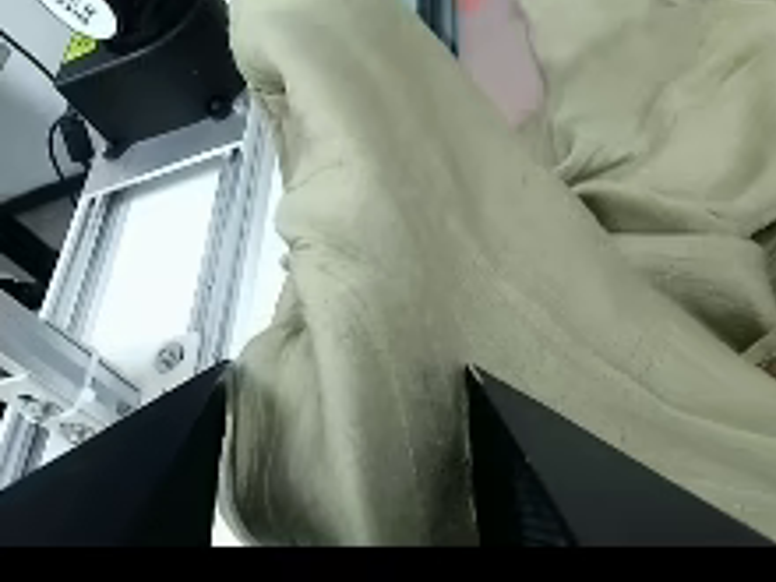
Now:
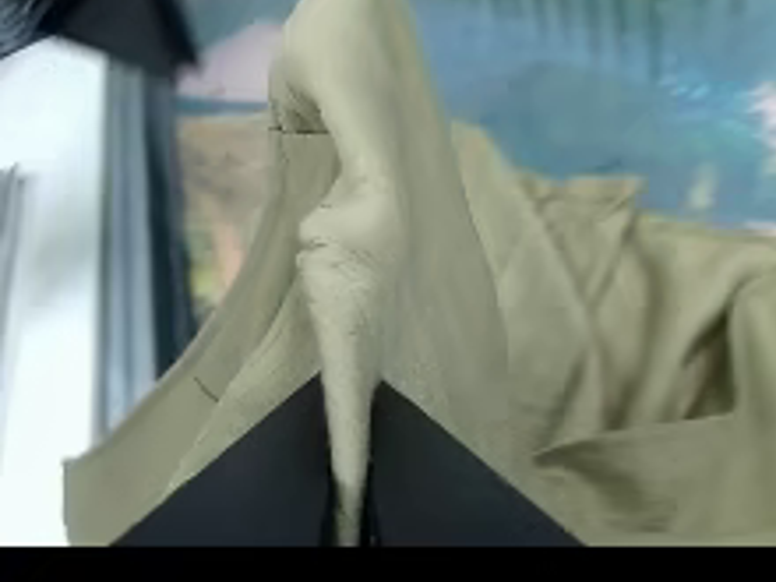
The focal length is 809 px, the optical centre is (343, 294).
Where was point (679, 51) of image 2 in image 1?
out of view
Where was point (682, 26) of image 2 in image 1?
out of view
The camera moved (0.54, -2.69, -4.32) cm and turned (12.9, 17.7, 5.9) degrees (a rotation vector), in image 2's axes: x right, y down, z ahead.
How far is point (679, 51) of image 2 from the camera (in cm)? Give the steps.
Same point in image 1: out of view, so can't triangulate
Depth by eye ~ 62.5 cm
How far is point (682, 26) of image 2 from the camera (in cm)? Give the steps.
Same point in image 1: out of view, so can't triangulate
Depth by eye ~ 64.2 cm
